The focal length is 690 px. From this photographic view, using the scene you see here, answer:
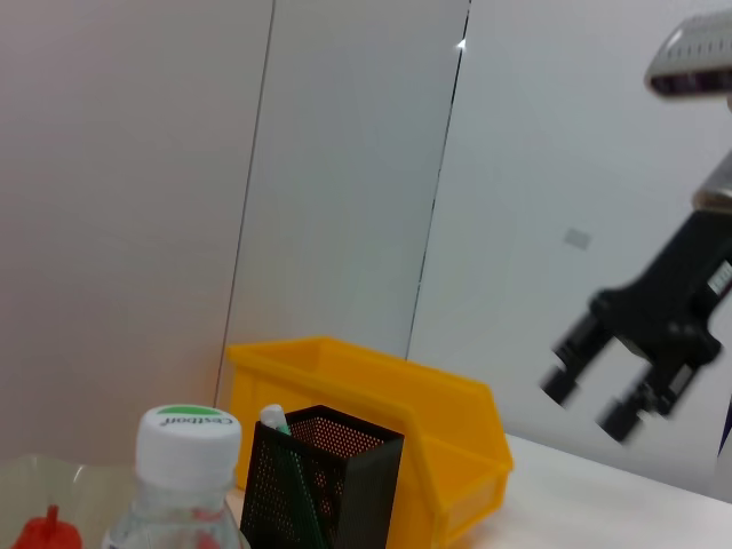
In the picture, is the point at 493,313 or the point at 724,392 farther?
the point at 493,313

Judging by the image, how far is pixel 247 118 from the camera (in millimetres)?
584

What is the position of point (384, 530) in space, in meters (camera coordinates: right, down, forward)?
(0.017, 0.166, 0.459)

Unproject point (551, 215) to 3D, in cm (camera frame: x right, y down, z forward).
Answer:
(25.0, -8.0, 90.4)

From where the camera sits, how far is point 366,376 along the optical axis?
25.72 inches

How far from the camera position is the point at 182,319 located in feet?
1.855

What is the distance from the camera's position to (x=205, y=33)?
0.523 meters

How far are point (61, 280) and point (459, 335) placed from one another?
23.75 inches

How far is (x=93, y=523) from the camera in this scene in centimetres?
43.8

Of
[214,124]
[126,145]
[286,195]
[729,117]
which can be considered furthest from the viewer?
[729,117]

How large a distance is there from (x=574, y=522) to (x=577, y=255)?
0.363m

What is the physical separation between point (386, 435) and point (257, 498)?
0.092 meters

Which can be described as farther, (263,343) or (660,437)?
(660,437)

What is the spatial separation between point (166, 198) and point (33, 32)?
0.148 metres

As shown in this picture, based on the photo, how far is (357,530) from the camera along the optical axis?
42.7 centimetres

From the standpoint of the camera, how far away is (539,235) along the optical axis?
91.2 cm

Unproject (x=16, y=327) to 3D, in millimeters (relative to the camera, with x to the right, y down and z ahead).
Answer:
(-214, 32, 441)

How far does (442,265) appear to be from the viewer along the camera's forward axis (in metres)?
0.966

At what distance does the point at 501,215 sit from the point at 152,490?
0.776m

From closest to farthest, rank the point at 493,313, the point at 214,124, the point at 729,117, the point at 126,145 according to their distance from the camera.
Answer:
1. the point at 126,145
2. the point at 214,124
3. the point at 729,117
4. the point at 493,313

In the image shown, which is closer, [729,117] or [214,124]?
[214,124]

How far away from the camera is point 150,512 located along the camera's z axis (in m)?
0.214

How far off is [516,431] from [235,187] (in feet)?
1.775
